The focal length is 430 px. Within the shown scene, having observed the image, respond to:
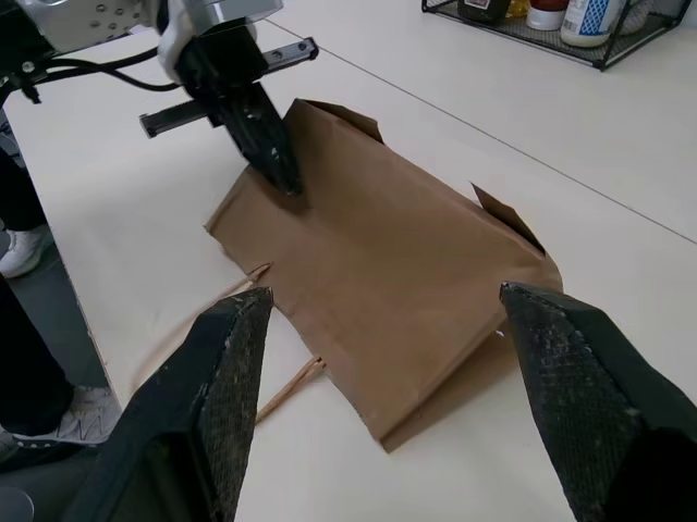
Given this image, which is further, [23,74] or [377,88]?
[377,88]

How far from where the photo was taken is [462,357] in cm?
21.4

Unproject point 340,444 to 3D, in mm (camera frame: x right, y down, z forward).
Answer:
(-2, 102, 235)

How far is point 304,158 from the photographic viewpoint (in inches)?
11.66

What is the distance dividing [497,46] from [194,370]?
63.7 cm

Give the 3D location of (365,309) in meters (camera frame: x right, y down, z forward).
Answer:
(0.013, 0.030, 0.257)

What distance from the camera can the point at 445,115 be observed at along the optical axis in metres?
0.461

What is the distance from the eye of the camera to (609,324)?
0.073 meters

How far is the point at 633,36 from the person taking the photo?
21.81 inches

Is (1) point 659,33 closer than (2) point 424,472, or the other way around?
(2) point 424,472

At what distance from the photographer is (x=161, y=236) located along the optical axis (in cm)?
36.4

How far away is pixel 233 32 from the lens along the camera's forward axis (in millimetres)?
268

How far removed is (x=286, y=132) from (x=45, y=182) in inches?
11.63

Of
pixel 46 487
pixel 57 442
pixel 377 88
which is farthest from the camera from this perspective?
pixel 57 442

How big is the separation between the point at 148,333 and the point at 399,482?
7.63 inches

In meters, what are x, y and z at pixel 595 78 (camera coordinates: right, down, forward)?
(0.298, -0.215, 0.502)

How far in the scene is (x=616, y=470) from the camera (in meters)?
0.061

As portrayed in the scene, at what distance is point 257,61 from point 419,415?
238 mm

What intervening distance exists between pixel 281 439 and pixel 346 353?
0.198ft

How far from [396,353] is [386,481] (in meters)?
0.066

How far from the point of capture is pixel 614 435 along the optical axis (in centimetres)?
6.1

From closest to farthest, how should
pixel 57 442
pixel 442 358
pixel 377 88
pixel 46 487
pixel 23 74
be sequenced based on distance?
pixel 442 358, pixel 23 74, pixel 46 487, pixel 377 88, pixel 57 442
